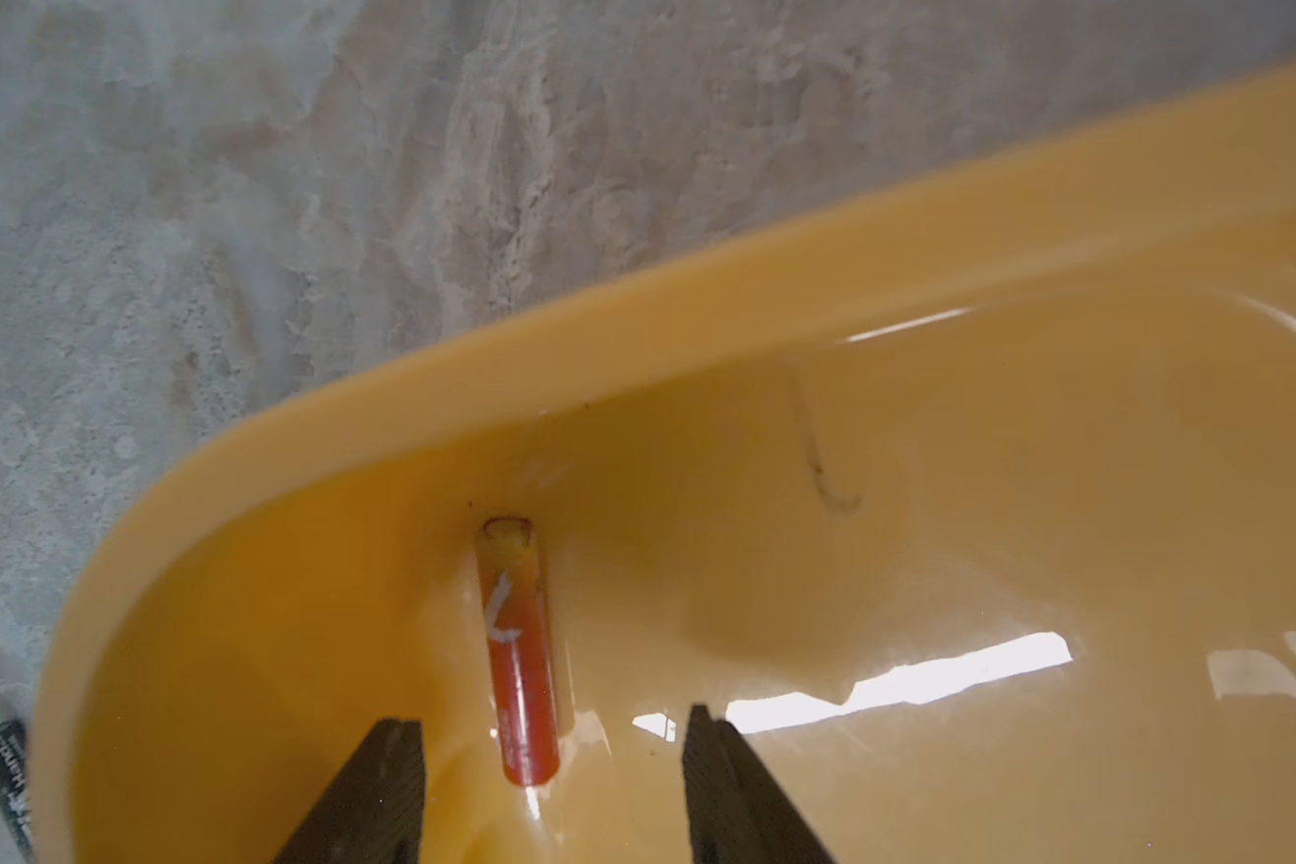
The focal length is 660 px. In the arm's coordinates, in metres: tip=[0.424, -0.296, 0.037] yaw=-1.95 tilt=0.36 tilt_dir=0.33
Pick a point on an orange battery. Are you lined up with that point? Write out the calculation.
Orange battery: at (507, 542)
Where the gripper would land: (586, 659)
Gap right in the picture ~ -0.013 m
Gap up in the picture ~ 0.021 m
Picture right, in the arm's axes = (cos(yaw), sin(yaw)) = (cos(-1.95), sin(-1.95)) = (-0.370, -0.929)
Picture up, in the arm's axes = (-sin(yaw), cos(yaw)) = (0.929, -0.370)
Move = gap right * picture right + gap up * picture up = -0.013 * (-0.370, -0.929) + 0.021 * (0.929, -0.370) = (0.024, 0.004) m
Target = tip + move = (0.424, -0.296) + (0.024, 0.004) = (0.448, -0.292) m
Distance to move = sqrt(0.024**2 + 0.004**2) = 0.024 m
Lined up (within 0.02 m)? 0.024 >= 0.02, so no
